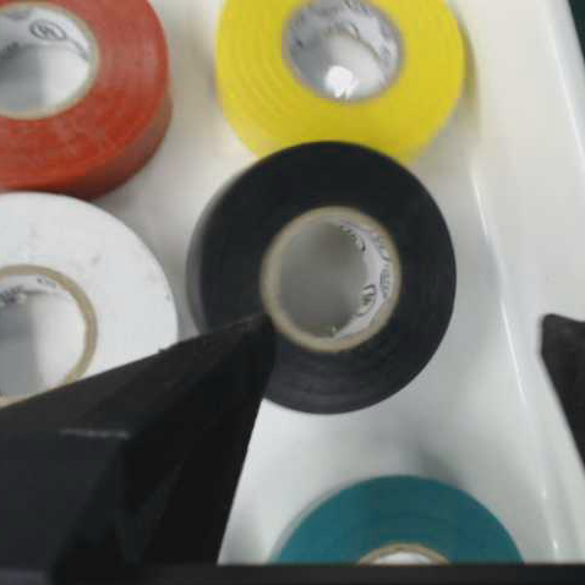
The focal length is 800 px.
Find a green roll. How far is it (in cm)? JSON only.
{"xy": [398, 526], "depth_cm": 20.8}
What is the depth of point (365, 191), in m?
0.21
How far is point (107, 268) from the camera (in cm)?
20.8
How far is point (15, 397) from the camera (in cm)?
20.1
